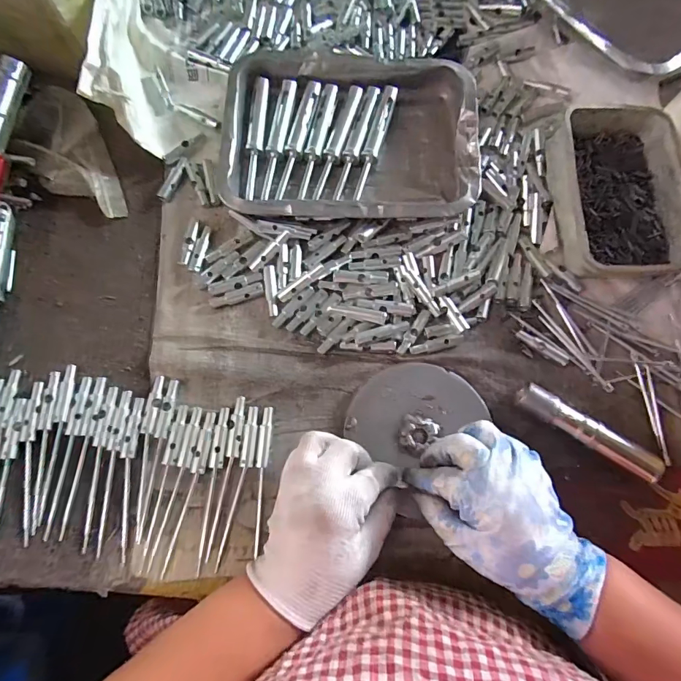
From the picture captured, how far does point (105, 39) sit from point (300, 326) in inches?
13.11

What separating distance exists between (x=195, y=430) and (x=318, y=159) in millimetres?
294

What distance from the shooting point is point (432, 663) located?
224 millimetres

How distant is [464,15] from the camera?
0.505 metres

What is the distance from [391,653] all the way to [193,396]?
0.250 metres

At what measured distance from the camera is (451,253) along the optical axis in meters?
0.416

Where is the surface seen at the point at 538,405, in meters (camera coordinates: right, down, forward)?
(0.168, 0.055, 0.357)

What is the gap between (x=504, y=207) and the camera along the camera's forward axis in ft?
1.397

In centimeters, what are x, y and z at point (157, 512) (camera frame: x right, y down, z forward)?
(-14.7, 13.8, 33.8)

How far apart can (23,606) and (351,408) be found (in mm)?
436

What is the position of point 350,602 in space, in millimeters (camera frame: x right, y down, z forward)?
(7, 176, 283)

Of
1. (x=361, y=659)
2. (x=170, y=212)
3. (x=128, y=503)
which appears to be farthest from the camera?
(x=170, y=212)

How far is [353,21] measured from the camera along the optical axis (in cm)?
49.7

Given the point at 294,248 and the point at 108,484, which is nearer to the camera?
the point at 108,484

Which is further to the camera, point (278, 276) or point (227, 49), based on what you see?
point (227, 49)

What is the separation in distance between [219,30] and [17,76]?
0.217 meters

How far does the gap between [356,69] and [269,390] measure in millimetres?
354

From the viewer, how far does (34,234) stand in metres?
0.415

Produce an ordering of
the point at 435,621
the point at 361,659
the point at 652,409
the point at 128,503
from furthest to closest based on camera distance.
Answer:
1. the point at 652,409
2. the point at 128,503
3. the point at 435,621
4. the point at 361,659

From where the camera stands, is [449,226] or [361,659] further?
[449,226]

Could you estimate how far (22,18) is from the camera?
0.417 meters

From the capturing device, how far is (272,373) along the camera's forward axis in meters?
0.373

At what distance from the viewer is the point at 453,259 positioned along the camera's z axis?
1.359ft
